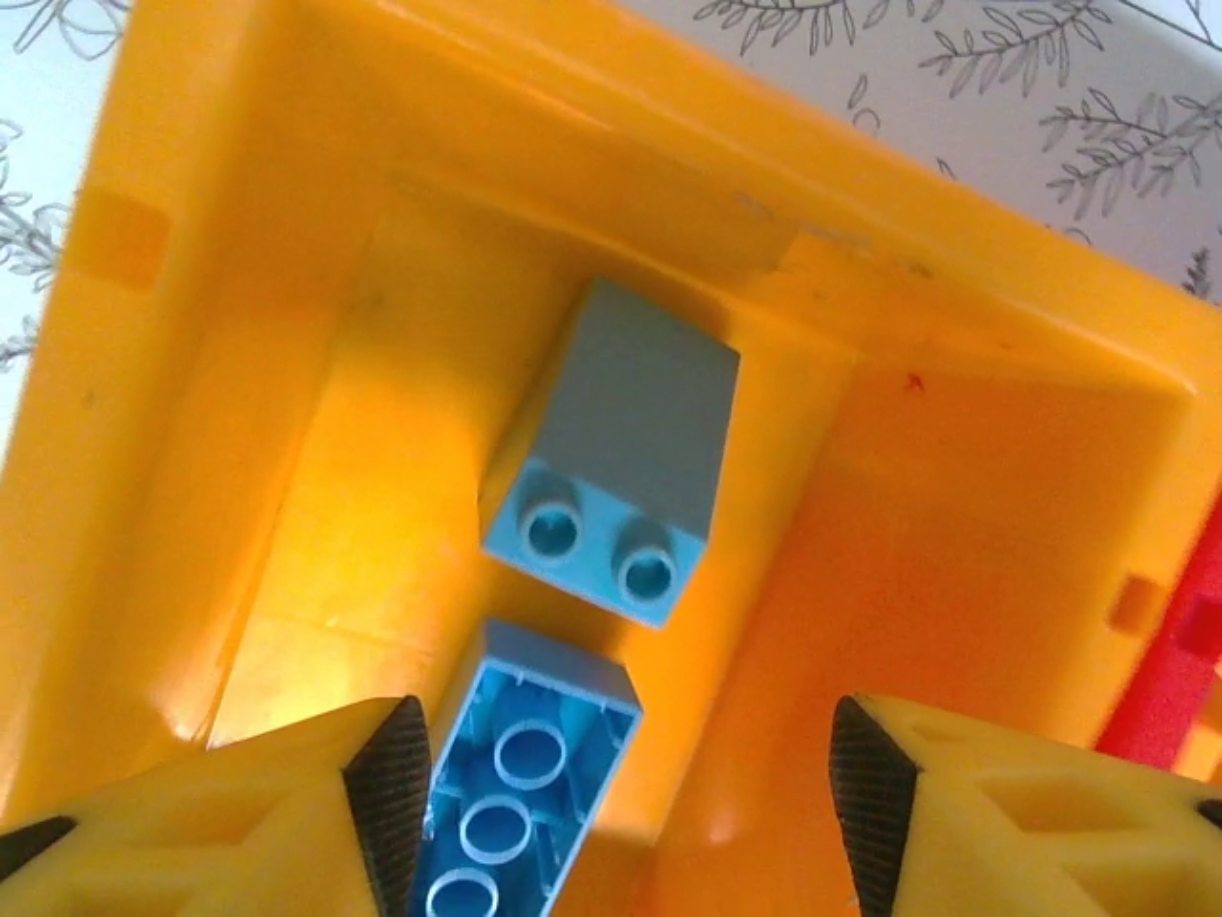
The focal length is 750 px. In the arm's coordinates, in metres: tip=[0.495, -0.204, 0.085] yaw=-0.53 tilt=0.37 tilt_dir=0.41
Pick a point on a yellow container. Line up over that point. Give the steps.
Yellow container: at (249, 383)
Where the gripper would land: (562, 582)
Error right in the image ~ -0.045 m
Error up in the image ~ 0.045 m
Image right, in the arm's axes = (cos(yaw), sin(yaw)) = (cos(-0.53), sin(-0.53)) = (0.863, -0.506)
Image up, in the arm's axes = (-sin(yaw), cos(yaw)) = (0.506, 0.863)
Move = error right * image right + error up * image up = -0.045 * (0.863, -0.506) + 0.045 * (0.506, 0.863) = (-0.016, 0.062) m
New position = tip + move = (0.495, -0.204) + (-0.016, 0.062) = (0.479, -0.142) m
Distance to move = sqrt((-0.016)**2 + 0.062**2) = 0.064 m
Lined up before the move (within 0.02 m)? 0.064 >= 0.02, so no
